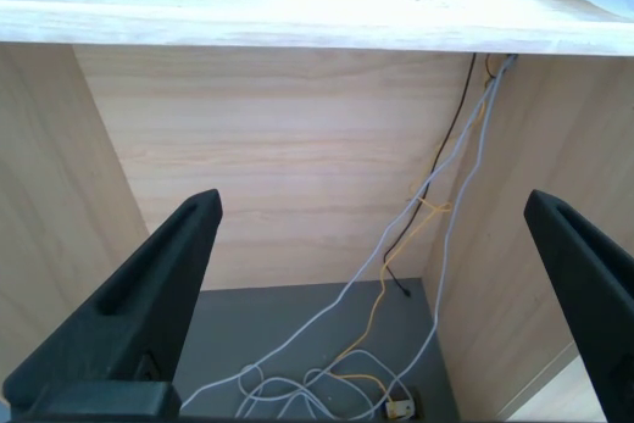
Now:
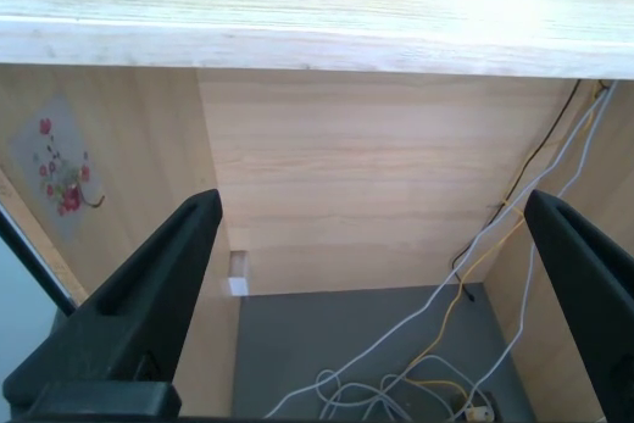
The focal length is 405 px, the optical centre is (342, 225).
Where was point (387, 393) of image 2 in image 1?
[308, 387]
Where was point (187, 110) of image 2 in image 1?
[61, 103]
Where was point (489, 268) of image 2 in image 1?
[424, 263]
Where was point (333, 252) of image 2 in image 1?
[259, 246]
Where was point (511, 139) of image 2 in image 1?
[417, 132]
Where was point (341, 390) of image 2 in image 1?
[264, 384]
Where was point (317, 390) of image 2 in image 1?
[239, 384]
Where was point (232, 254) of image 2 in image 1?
hidden
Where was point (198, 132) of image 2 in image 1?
[83, 125]
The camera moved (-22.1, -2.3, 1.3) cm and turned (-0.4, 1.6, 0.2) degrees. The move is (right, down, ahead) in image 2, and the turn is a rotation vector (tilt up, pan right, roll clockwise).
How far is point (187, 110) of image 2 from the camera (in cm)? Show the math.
Same point in image 1: (61, 103)
Lens distortion: small
Corrected for the turn = (61, 103) rotated by (0.4, -1.6, -0.2) degrees = (43, 98)
Parallax in x = 43 − 187 = -144 px
Pixels from centre = 43 − 342 = -299 px
Depth = (focal length × move right − pixels from centre × move ahead) / parallax = (405 × (-22.1) − (-299) × 1.3) / (-144) = (-8950.5 − (-388.7)) / (-144) = -8561.8 / (-144) = 59.5 cm
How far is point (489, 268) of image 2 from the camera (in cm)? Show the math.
Same point in image 1: (424, 263)
Lens distortion: small
Corrected for the turn = (424, 263) rotated by (0.4, -1.6, -0.2) degrees = (412, 260)
Parallax in x = 412 − 489 = -77 px
Pixels from centre = 412 − 342 = 70 px
Depth = (focal length × move right − pixels from centre × move ahead) / parallax = (405 × (-22.1) − 70 × 1.3) / (-77) = (-8950.5 − 91) / (-77) = -9041.5 / (-77) = 117.4 cm
